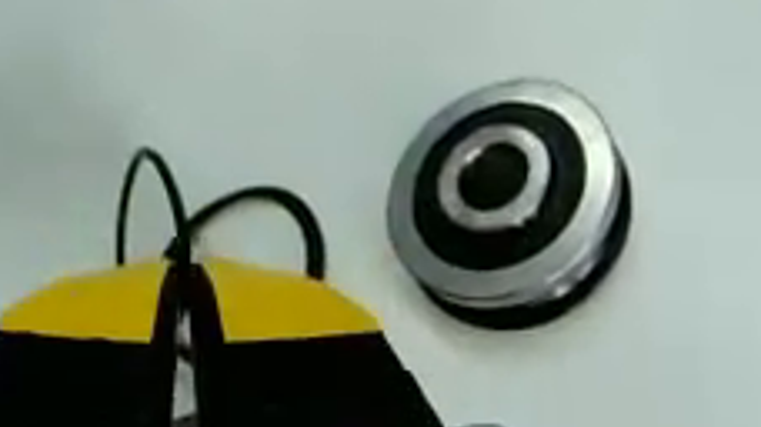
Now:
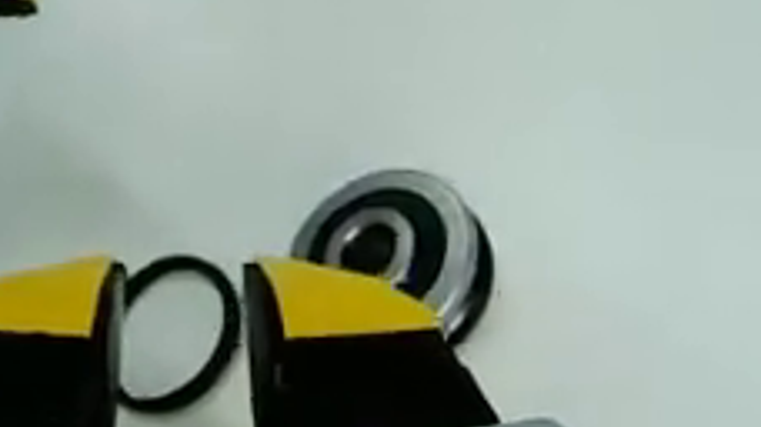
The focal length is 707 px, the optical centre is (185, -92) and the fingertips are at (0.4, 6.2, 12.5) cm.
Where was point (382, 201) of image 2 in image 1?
[510, 117]
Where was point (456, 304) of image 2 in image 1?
[592, 249]
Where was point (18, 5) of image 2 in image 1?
out of view
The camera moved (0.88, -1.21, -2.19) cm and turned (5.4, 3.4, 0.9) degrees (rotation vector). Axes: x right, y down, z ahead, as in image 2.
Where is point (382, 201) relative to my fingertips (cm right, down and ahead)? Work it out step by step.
Same point in image 1: (510, 117)
Lens distortion: too large to triangulate
Depth ≈ 13.5 cm
Right of the camera ≈ 4.1 cm
Down from the camera ≈ 6.1 cm
Offset = (right, down, depth) - fingertips = (4.1, 6.1, 13.5) - (0.4, 6.2, 12.5) = (3.7, -0.1, 1.0) cm
If I closed now, would that point be between the fingertips? maybe
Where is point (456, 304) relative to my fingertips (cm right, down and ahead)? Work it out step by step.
Same point in image 1: (592, 249)
Lens distortion: too large to triangulate
Depth ≈ 11.2 cm
Right of the camera ≈ 5.1 cm
Down from the camera ≈ 7.5 cm
Offset = (right, down, depth) - fingertips = (5.1, 7.5, 11.2) - (0.4, 6.2, 12.5) = (4.7, 1.3, -1.3) cm
If I closed now, would that point be between the fingertips? maybe
